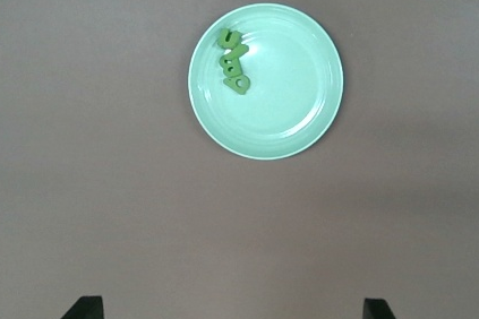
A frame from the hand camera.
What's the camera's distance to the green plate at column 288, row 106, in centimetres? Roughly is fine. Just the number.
59
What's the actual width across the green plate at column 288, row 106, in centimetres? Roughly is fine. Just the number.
20
